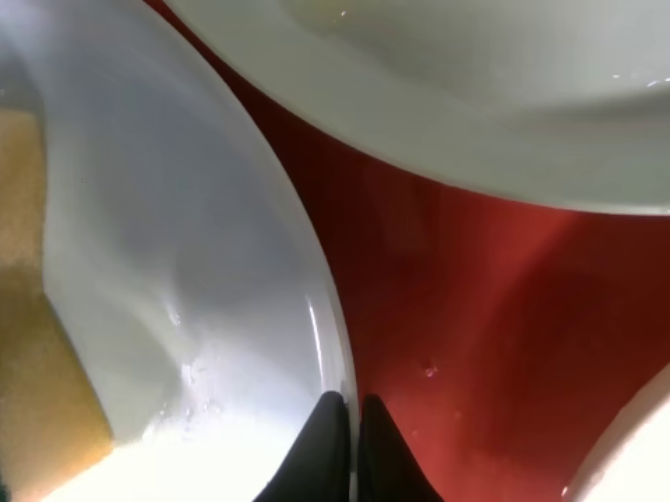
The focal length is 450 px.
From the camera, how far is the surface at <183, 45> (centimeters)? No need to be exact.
9 cm
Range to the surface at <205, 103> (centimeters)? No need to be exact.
9 cm
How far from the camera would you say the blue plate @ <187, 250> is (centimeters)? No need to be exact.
10 cm
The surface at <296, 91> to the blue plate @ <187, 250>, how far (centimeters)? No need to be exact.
4 cm
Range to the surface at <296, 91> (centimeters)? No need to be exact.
9 cm
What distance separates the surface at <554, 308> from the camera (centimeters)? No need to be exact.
9 cm
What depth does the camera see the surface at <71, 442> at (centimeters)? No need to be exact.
11 cm
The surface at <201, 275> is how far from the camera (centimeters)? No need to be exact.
11 cm
